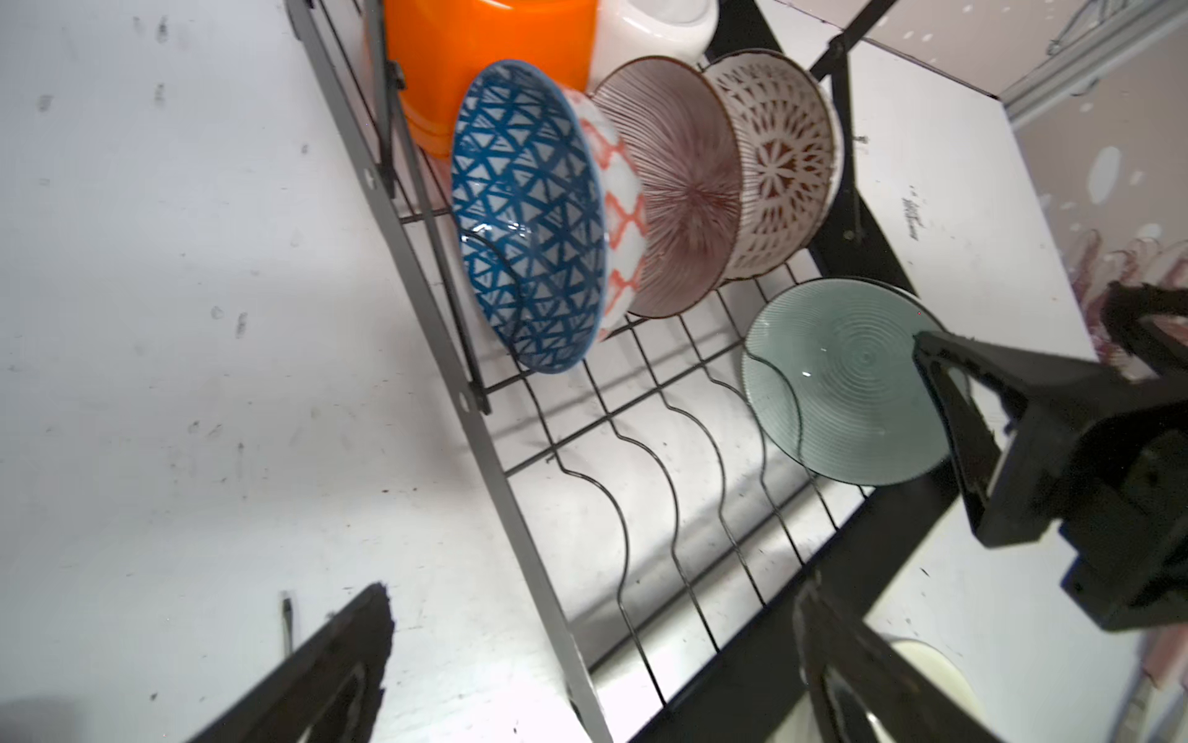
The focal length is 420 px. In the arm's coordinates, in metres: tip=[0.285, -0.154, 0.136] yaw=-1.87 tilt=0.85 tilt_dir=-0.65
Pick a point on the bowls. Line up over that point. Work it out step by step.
Bowls: at (674, 186)
Going straight down, the gripper lands at: (492, 553)
Error right in the image: about 0.079 m
Error up in the image: about 0.182 m
Image right, in the arm's axes = (cos(yaw), sin(yaw)) = (cos(-1.87), sin(-1.87)) = (-0.295, -0.956)
Image up, in the arm's axes = (-sin(yaw), cos(yaw)) = (0.956, -0.295)
Move = error right * image right + error up * image up = 0.079 * (-0.295, -0.956) + 0.182 * (0.956, -0.295) = (0.151, -0.129) m
Target = tip + move = (0.285, -0.154) + (0.151, -0.129) = (0.436, -0.283) m
Length of the move = sqrt(0.151^2 + (-0.129)^2) = 0.199 m
Lined up to begin with (within 0.02 m)? 0.199 >= 0.02, so no
